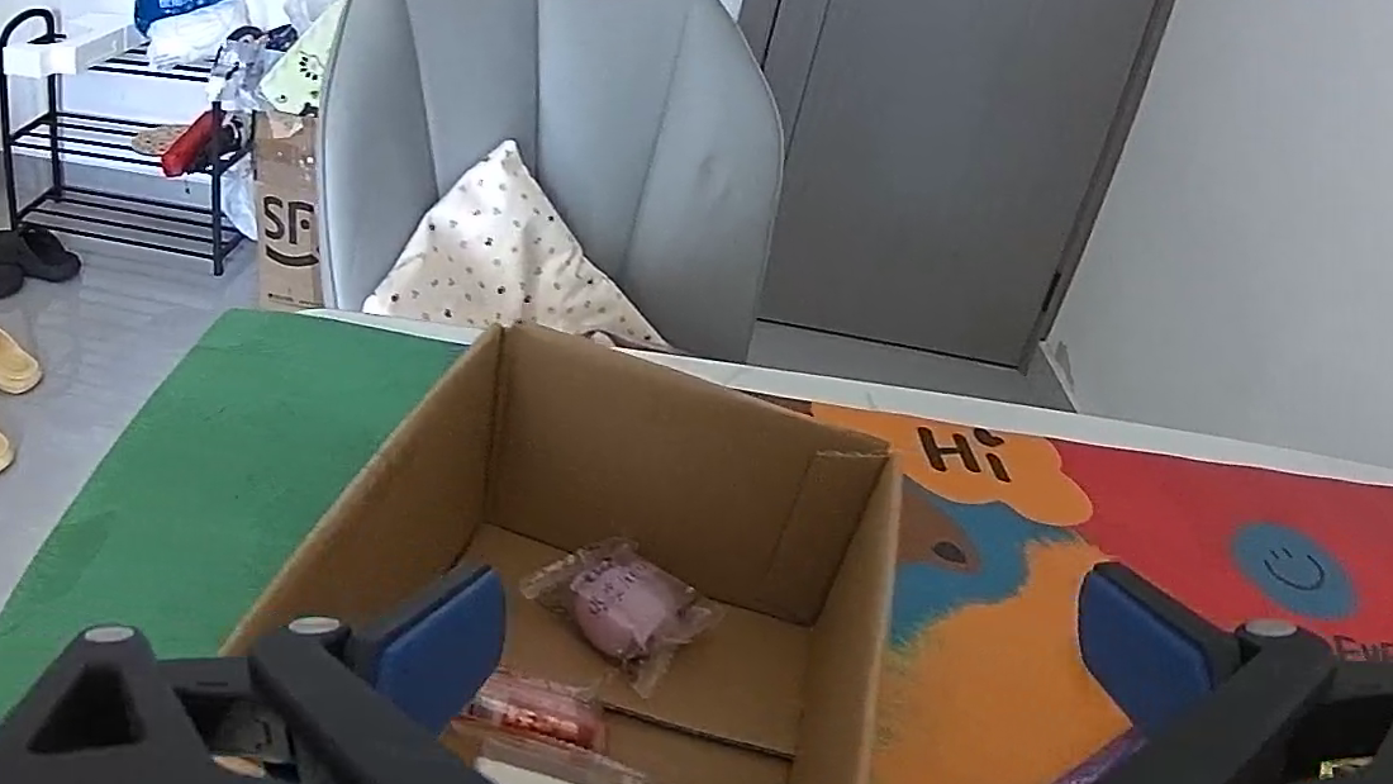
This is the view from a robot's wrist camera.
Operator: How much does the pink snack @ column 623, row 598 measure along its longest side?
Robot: Roughly 0.05 meters
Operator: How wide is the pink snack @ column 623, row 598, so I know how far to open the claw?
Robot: Roughly 0.04 meters
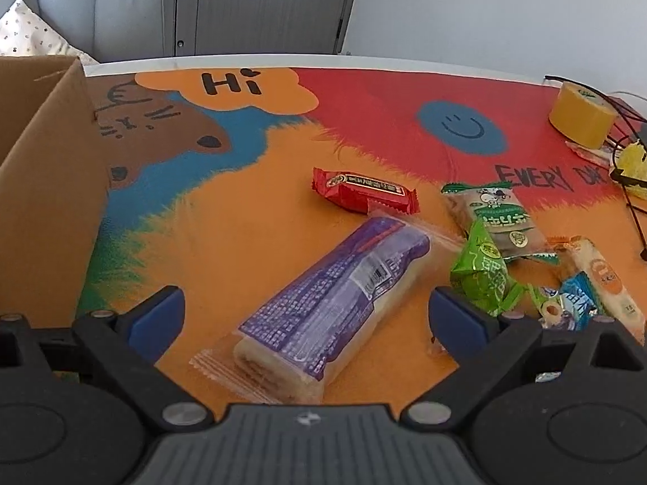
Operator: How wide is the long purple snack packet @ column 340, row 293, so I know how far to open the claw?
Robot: Roughly 0.04 meters
